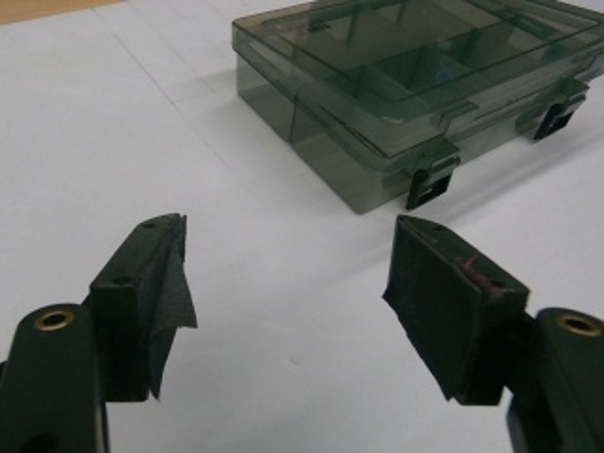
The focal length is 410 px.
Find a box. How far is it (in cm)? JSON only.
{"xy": [395, 85], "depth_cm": 21.7}
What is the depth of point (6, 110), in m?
0.25
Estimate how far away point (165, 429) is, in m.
0.14
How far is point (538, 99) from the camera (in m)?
0.23
